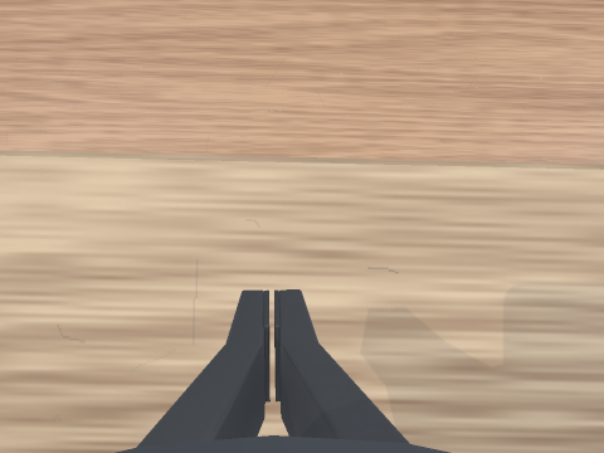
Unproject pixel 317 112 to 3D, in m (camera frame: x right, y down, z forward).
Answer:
(0.021, -0.153, 0.803)

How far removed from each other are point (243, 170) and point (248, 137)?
0.613 meters

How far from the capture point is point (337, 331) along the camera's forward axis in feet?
0.651

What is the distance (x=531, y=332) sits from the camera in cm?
20.2

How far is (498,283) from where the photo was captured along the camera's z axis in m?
0.201

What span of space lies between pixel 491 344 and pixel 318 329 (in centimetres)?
5.8

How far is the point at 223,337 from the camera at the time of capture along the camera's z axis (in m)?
0.196

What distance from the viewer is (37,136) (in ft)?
2.567

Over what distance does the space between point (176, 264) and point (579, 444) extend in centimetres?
14.7

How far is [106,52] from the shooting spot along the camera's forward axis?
0.786m

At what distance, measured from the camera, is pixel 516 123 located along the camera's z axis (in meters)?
0.817

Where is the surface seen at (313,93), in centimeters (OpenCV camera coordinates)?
(1.6, -17.9, 80.2)

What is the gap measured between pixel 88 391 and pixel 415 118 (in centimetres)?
68.5

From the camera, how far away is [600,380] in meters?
0.203

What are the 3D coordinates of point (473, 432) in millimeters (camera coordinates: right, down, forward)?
(57, 69, 201)

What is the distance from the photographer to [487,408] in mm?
201

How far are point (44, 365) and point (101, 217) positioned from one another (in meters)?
0.053
